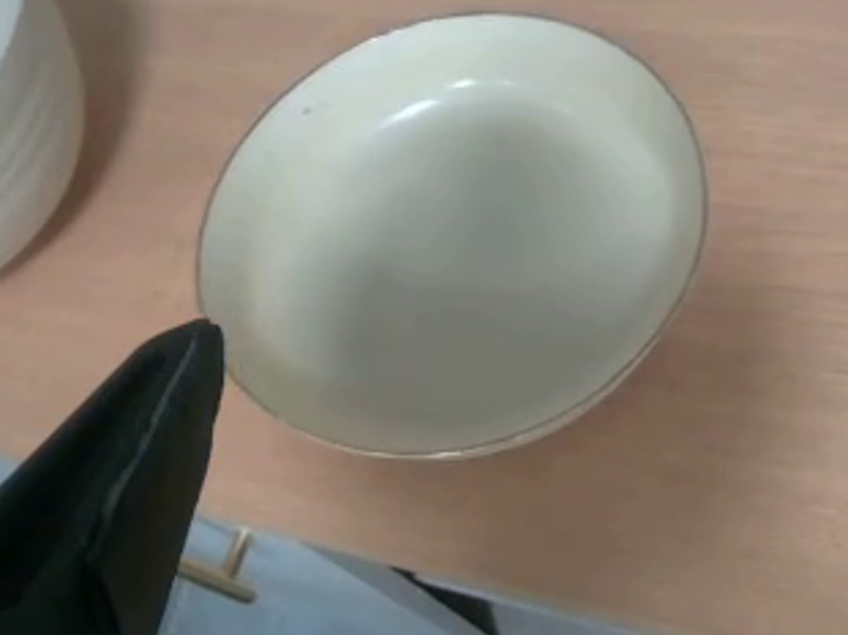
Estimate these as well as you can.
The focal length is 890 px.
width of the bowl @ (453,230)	14.2 centimeters
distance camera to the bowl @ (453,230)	26.7 centimeters
